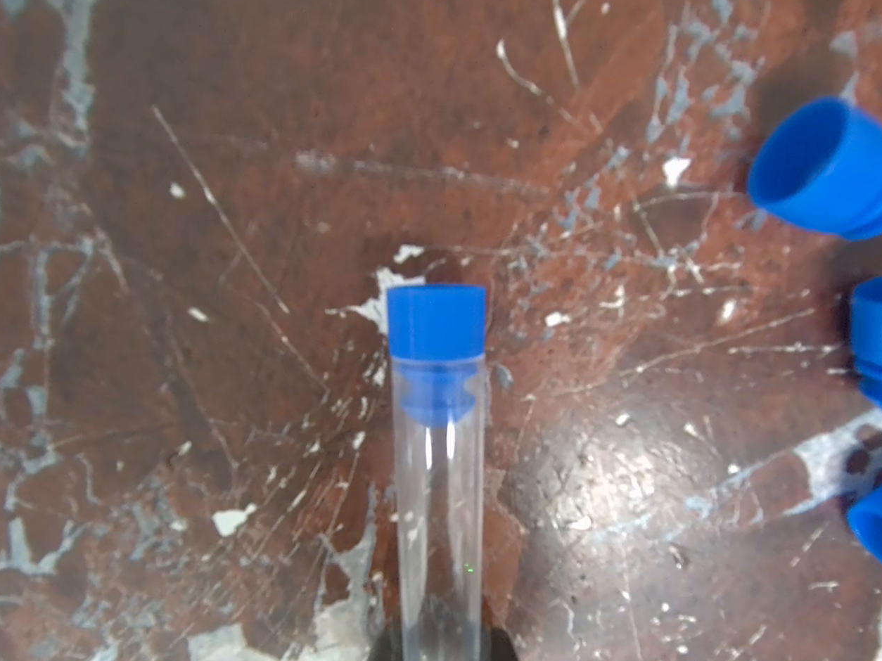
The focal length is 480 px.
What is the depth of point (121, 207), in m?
0.077
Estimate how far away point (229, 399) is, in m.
0.085
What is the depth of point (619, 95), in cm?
7.6
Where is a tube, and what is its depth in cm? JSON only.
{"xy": [439, 379], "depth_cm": 8.3}
